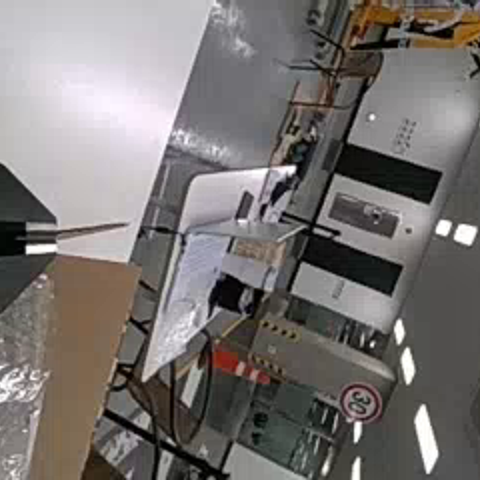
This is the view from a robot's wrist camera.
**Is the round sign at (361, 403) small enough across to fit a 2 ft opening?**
Yes

